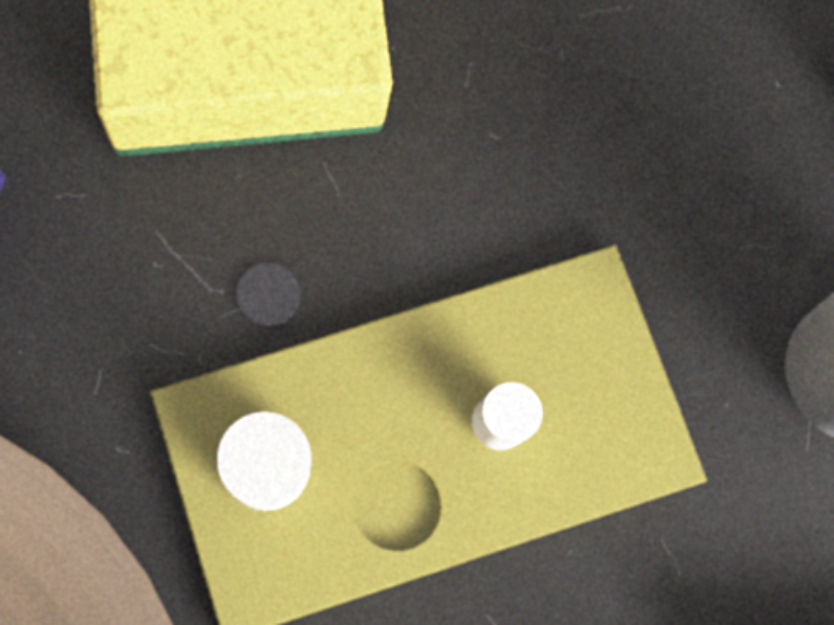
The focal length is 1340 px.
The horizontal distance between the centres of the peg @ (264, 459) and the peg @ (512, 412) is 7 centimeters.
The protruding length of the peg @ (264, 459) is 2 centimeters.
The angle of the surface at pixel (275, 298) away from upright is 90°.
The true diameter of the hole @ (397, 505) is 3 centimeters.
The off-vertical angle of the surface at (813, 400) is 5°.
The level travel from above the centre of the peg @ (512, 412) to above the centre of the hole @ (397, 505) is 4 centimeters.
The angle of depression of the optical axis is 78°.
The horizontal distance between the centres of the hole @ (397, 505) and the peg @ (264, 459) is 4 centimeters.
